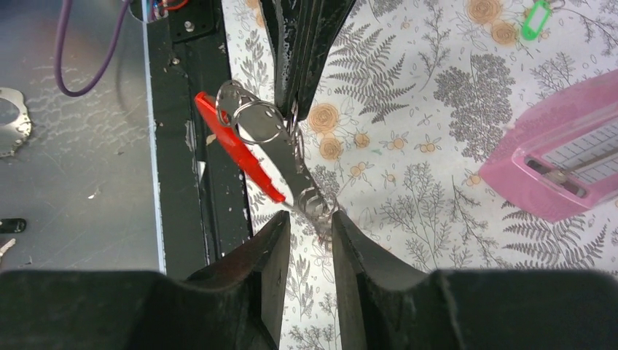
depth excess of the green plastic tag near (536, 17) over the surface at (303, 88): 233 millimeters
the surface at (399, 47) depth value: 397 millimeters
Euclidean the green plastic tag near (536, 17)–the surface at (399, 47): 160 millimeters
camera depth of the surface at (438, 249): 349 millimeters
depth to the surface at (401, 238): 359 millimeters
